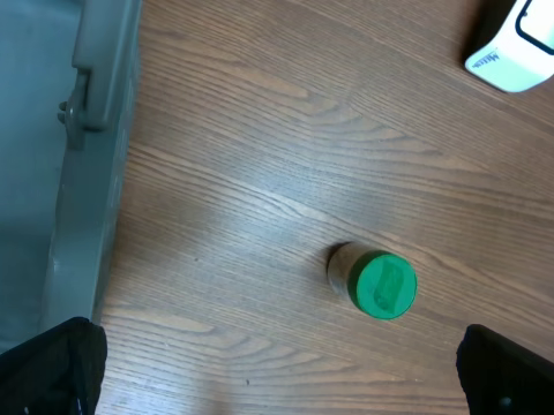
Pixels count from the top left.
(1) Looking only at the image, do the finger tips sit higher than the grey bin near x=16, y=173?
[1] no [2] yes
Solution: [1]
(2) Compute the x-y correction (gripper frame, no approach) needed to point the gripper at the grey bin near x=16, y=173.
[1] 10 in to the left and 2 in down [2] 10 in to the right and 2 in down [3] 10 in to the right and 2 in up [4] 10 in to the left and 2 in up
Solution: [1]
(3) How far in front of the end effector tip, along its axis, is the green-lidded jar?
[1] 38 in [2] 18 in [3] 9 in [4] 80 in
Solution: [3]
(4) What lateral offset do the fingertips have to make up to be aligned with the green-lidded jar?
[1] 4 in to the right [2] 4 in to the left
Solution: [1]
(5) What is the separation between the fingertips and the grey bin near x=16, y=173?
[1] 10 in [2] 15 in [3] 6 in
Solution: [2]
